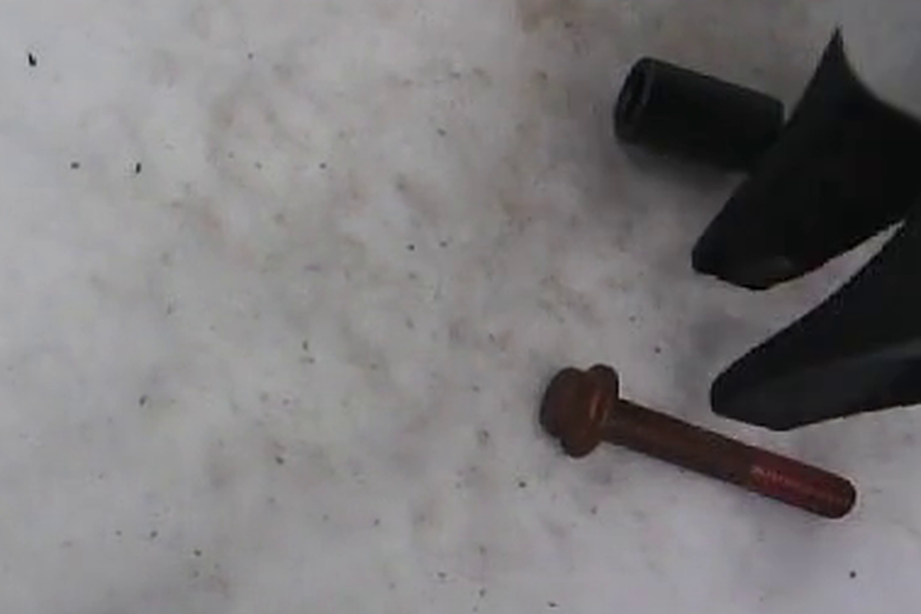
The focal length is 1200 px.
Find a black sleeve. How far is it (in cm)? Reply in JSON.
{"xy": [698, 110], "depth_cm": 26.5}
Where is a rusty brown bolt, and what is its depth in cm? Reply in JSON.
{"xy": [693, 442], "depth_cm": 25.7}
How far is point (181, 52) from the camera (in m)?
0.254
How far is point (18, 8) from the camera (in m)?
0.247
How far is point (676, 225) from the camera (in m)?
0.277
